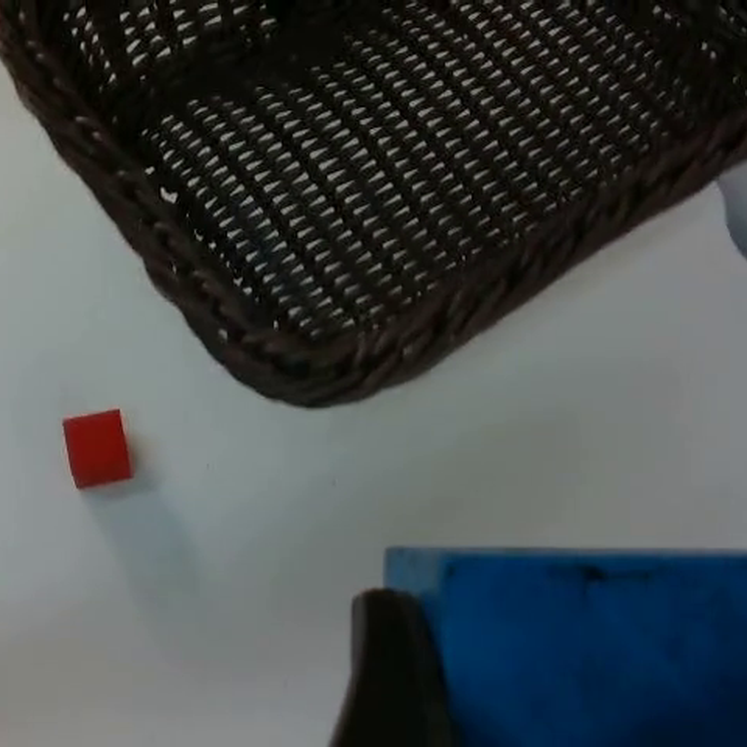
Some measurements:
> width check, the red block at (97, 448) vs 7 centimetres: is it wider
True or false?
false
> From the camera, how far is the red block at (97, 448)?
47.3 centimetres
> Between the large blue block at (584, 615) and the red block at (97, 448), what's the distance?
39.5 centimetres
